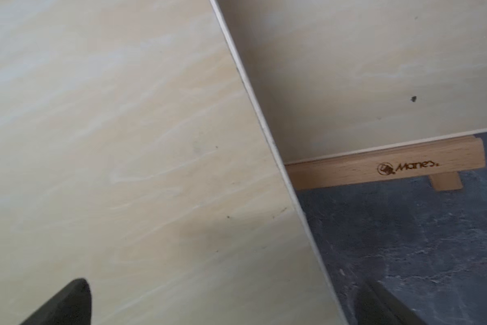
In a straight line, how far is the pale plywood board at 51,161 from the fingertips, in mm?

110 mm

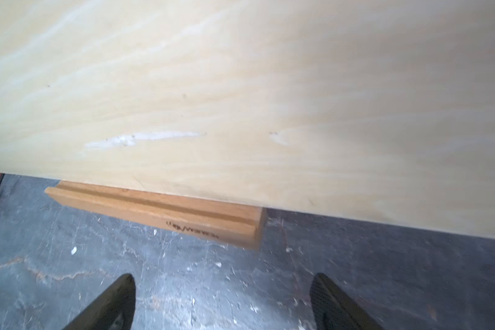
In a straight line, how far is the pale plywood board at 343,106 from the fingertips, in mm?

85 mm

